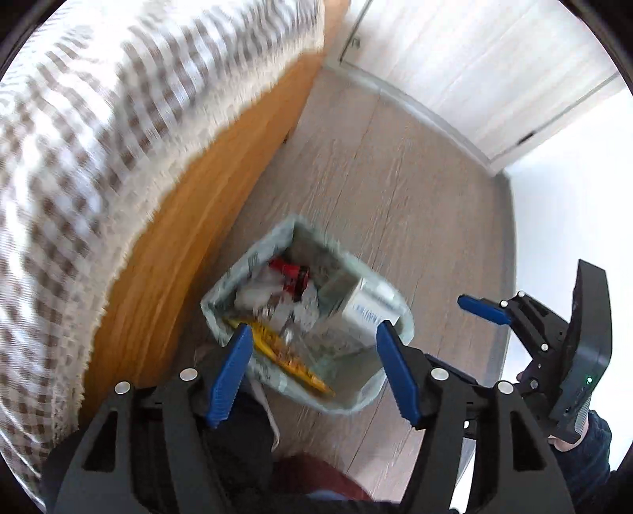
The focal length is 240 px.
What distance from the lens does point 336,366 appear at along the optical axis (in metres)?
0.447

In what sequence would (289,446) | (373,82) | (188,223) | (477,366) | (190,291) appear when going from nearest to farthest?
1. (188,223)
2. (190,291)
3. (289,446)
4. (477,366)
5. (373,82)

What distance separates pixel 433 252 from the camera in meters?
0.655

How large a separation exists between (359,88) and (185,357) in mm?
1032

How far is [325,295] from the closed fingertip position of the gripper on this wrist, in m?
0.315

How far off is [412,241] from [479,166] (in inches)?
26.19

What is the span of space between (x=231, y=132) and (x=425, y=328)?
0.624 meters

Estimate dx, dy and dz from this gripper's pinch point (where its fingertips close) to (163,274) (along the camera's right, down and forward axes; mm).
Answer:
(-140, -26, 68)

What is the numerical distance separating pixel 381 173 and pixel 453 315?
18.69 inches

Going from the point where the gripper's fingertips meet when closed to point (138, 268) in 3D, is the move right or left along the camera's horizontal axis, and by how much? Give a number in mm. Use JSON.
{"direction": "left", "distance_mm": 123}

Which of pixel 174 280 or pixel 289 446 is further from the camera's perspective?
pixel 289 446

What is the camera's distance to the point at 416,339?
1.902 ft

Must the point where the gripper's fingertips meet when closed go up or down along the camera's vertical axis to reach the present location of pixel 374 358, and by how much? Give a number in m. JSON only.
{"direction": "down", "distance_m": 0.115}

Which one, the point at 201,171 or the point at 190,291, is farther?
the point at 190,291

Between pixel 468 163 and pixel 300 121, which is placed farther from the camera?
pixel 468 163

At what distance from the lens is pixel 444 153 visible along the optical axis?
795mm

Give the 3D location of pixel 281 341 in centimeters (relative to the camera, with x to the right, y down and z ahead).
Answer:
(-5.9, 14.2, 43.9)

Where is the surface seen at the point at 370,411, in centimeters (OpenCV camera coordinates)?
(13.8, 35.3, 50.5)

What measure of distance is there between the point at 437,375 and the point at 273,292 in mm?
370

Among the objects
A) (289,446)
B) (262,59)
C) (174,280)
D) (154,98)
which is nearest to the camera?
(154,98)

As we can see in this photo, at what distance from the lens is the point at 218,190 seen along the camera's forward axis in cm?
25.7

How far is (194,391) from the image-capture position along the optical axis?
0.063m

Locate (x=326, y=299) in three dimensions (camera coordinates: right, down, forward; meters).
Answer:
(0.024, 0.062, 0.452)

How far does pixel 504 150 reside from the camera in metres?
0.730

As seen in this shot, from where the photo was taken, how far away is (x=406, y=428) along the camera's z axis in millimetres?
519

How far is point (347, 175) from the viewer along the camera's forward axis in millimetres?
628

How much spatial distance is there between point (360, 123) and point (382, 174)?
8.03 inches
